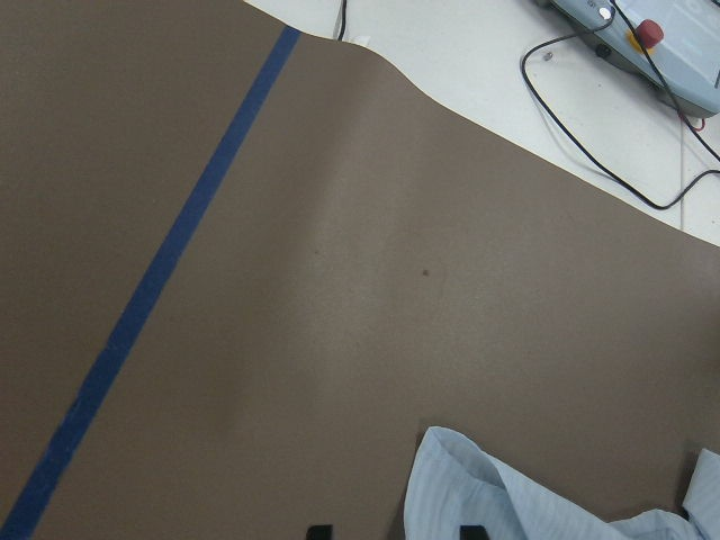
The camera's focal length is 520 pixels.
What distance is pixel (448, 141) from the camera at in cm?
~32.1 cm

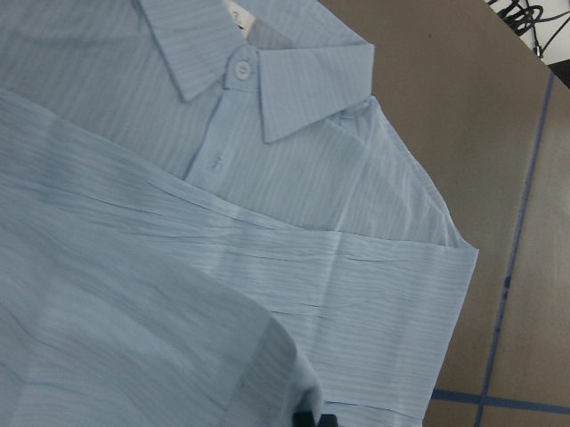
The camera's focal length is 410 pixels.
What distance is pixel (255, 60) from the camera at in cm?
~29.1 cm

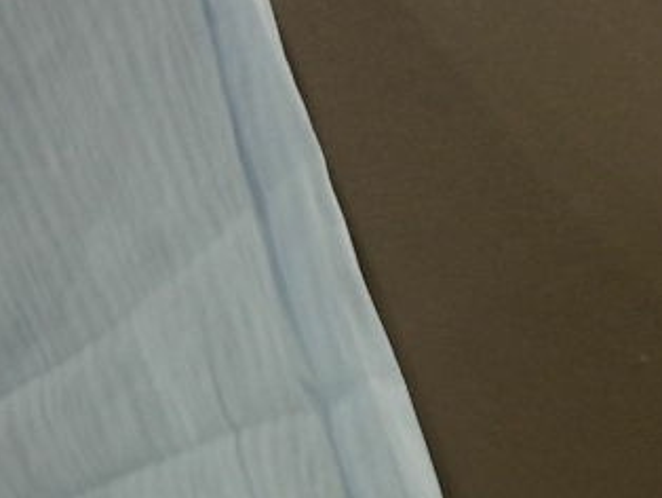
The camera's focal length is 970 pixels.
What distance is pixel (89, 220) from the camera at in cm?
~24.0 cm

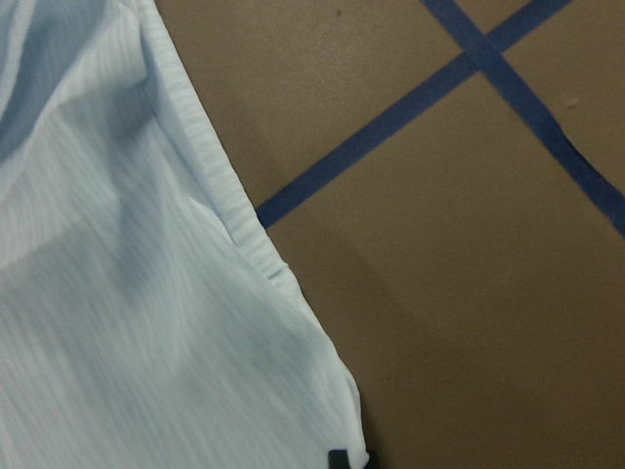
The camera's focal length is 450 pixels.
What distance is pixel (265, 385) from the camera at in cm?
~17.8 cm

